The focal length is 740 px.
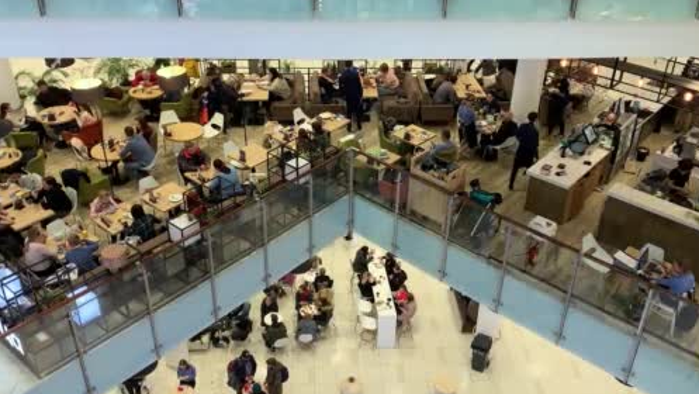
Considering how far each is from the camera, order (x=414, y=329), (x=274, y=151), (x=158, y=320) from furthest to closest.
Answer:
(x=414, y=329) > (x=274, y=151) > (x=158, y=320)

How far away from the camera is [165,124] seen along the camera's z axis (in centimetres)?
1669

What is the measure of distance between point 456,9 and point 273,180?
5.17 meters

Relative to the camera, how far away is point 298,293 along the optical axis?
1724 centimetres

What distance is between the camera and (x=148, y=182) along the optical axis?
14.3m

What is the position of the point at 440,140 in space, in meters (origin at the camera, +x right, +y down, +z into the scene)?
(2.03, -1.26, 16.38)

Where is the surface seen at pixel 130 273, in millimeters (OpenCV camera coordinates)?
(-3123, 1090, 10593)

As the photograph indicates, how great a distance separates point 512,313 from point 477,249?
1219mm

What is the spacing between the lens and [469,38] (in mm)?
10057

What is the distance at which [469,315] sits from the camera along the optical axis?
17506 millimetres

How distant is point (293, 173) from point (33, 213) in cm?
462

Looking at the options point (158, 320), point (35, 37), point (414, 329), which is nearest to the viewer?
point (35, 37)

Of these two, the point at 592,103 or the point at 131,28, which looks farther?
the point at 592,103

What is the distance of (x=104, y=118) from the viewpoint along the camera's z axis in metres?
18.2

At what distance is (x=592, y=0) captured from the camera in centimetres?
989

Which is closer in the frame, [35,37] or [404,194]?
[35,37]

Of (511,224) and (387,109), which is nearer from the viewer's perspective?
(511,224)

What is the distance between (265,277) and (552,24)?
20.9 ft

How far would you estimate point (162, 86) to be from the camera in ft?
60.2

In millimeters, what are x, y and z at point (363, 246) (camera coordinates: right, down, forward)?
(348, 1229, 18255)

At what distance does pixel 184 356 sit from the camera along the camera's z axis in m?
16.6

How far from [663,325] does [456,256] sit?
349 cm

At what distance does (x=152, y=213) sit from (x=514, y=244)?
655 cm
